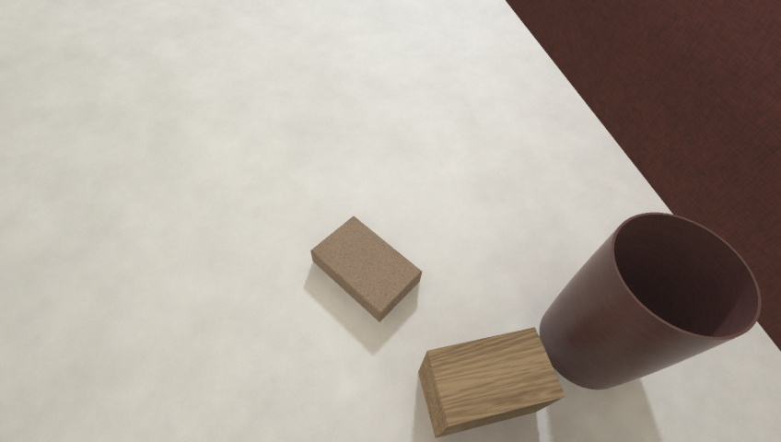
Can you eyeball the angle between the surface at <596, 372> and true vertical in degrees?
2°.
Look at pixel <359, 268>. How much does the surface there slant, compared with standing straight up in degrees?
90°.
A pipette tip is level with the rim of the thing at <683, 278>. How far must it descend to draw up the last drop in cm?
12.3cm.
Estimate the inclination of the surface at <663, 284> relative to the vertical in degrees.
1°.
